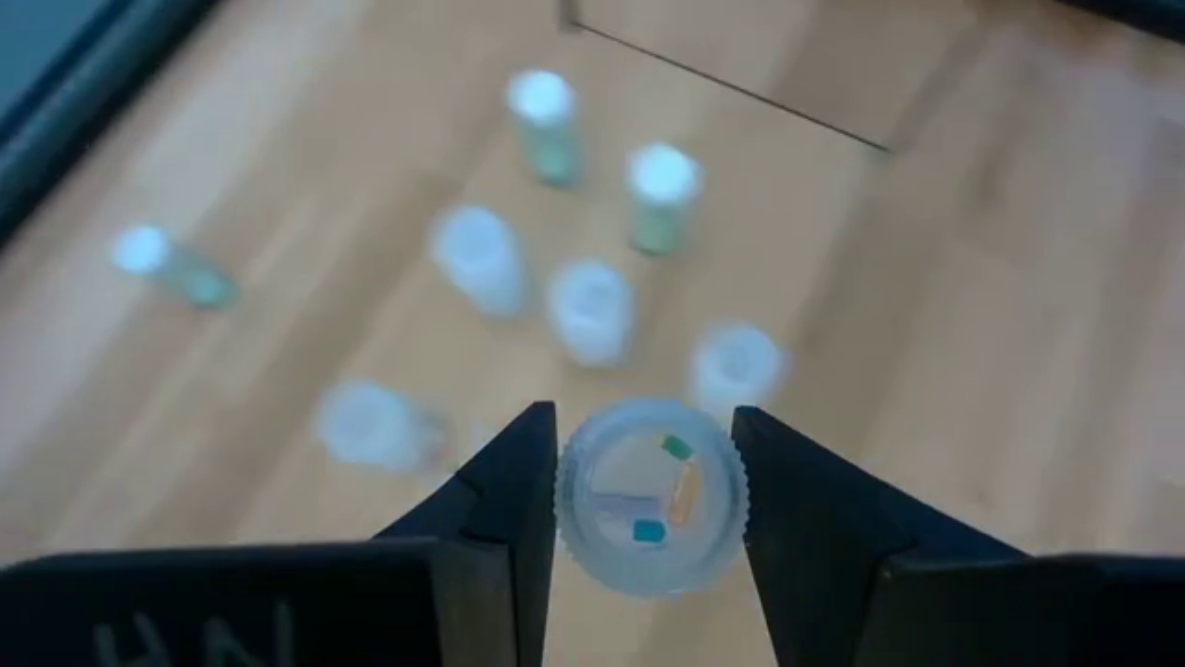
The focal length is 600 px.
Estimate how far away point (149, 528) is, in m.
0.322
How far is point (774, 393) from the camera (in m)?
0.337
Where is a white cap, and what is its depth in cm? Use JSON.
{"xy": [589, 297], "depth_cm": 24.9}
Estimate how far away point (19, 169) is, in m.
0.374
